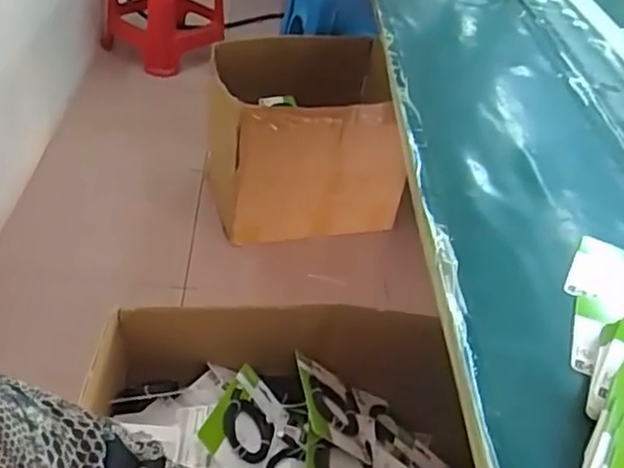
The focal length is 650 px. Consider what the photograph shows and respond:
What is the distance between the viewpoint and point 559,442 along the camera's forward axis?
50.6 centimetres

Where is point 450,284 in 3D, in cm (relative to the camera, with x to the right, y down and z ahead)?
(13.1, 4.8, 62.9)

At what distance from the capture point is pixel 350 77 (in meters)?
1.770

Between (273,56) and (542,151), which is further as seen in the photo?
(273,56)

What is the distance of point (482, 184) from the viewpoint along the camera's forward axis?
781mm

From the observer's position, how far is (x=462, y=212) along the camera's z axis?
0.728 meters

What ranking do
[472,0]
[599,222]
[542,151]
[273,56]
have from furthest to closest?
[273,56] > [472,0] > [542,151] > [599,222]

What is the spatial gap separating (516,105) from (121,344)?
2.199ft

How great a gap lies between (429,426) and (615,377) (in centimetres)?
65.0

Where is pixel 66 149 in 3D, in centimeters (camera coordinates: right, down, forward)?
(-89.8, -31.0, 231.6)

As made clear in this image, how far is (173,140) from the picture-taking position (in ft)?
7.172

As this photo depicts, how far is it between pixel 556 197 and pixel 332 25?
139.3 cm

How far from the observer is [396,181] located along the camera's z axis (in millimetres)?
1712

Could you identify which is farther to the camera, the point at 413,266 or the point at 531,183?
the point at 413,266

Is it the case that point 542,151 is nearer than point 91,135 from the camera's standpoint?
Yes

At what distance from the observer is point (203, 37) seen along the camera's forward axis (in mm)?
2455

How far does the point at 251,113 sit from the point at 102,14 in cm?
122.8

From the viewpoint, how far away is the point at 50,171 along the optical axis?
7.514 ft

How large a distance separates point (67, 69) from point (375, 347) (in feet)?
4.705

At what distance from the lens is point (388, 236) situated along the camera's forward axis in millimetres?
1829

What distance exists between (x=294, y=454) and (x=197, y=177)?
1302 mm

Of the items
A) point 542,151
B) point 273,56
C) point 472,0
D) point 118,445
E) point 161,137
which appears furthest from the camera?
point 161,137

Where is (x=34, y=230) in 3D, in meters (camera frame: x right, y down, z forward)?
(-0.973, -0.013, 2.227)
